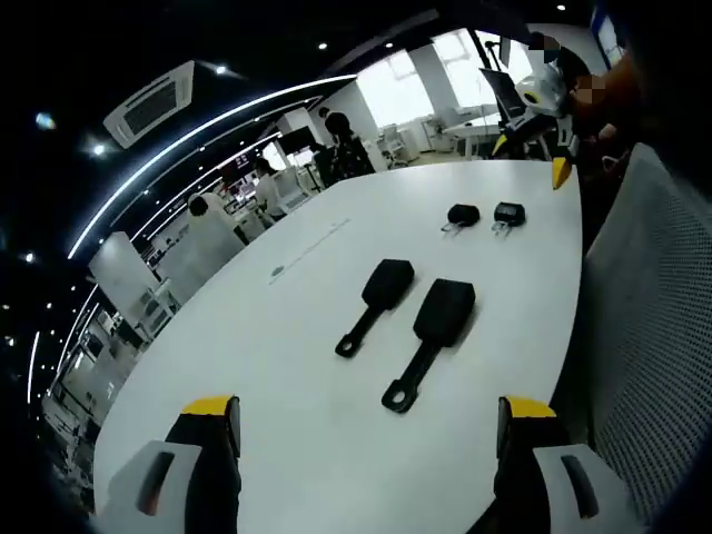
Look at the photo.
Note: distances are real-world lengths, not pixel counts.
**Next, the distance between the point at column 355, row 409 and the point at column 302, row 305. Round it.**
About 0.24 meters.

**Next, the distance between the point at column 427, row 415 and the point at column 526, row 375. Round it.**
About 0.10 meters.

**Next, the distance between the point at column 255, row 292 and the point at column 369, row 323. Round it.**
About 0.38 meters.

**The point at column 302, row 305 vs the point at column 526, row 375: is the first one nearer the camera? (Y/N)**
N.

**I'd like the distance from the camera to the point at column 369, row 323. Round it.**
About 0.31 meters.

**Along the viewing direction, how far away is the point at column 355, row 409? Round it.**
About 0.22 meters.

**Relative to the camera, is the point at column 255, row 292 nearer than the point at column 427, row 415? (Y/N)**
N.

